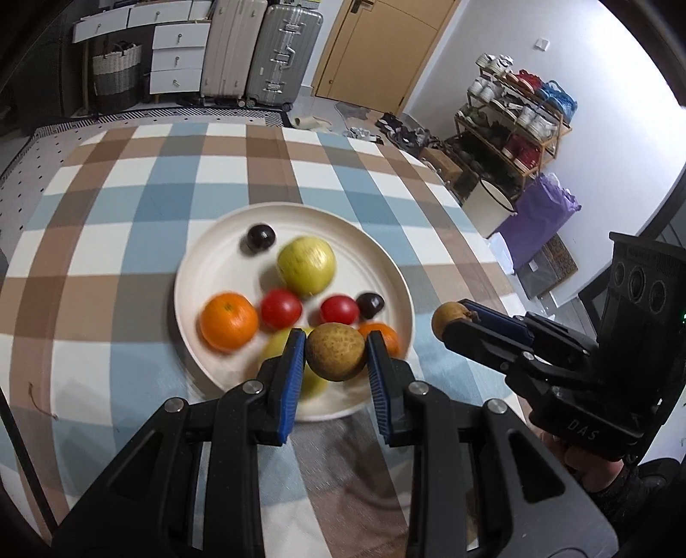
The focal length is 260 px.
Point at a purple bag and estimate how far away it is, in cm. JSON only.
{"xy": [546, 206], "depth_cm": 95.0}
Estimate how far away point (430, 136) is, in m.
1.763
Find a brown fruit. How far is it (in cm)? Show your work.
Position in the image: (334, 349)
Endpoints: (335, 322), (335, 381)
Size in pixels = 381 - 322 = 59 px
Physical size ~ 2.7 cm
Distance = focal length * physical size / size in pixels = 260 * 2.7 / 59 = 11.9 cm
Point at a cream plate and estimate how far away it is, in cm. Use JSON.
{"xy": [218, 264], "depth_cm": 20.8}
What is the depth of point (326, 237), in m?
0.268
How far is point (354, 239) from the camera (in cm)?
26.8
